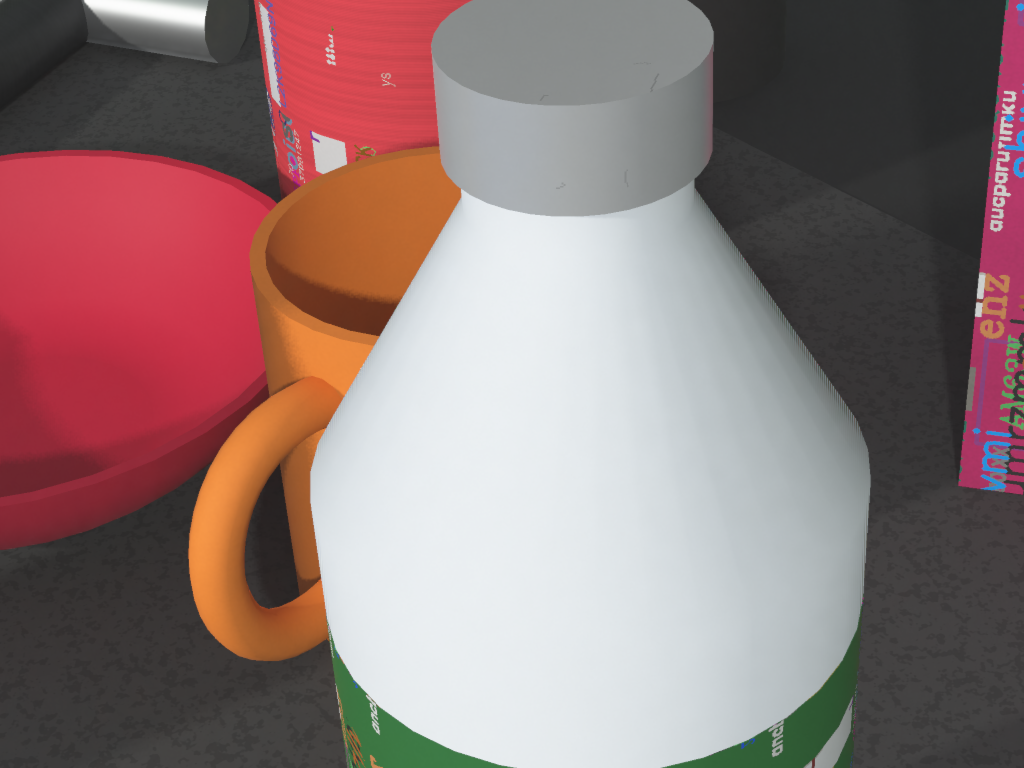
Measured from the camera, the surface at column 533, row 589 is 22.2 cm away.
The range from the camera to the surface at column 140, row 18 is 62.3 cm.
Looking through the camera, the surface at column 178, row 15 is about 61.7 cm away.
From the lens, the surface at column 18, row 354 is about 50.1 cm away.
Checking the surface at column 815, row 605 against the surface at column 137, row 292, the farther from the camera turns out to be the surface at column 137, row 292.
